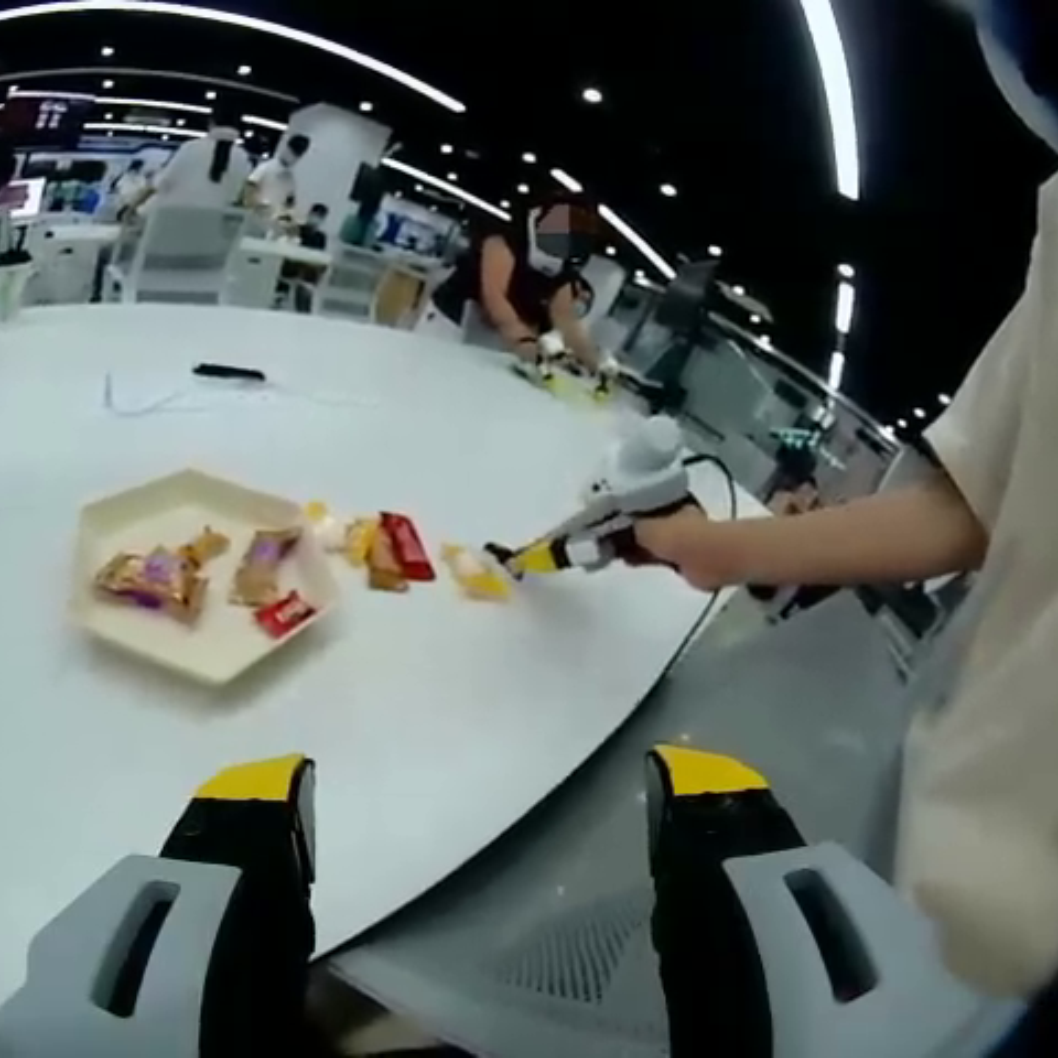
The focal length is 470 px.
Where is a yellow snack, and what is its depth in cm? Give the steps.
Location: (486, 583)
Edges: (443, 554), (506, 598)
Size in the image = sqrt((506 - 443)^2 + (598 - 554)^2) = 77 px
Real size: about 7.8 cm
Distance = focal length * real size / size in the image = 470 * 7.8 / 77 = 47.6 cm
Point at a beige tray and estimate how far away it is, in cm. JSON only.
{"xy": [170, 508], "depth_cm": 34.5}
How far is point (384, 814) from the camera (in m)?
0.24
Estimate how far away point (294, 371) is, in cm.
73.1
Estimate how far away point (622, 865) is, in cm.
25.6
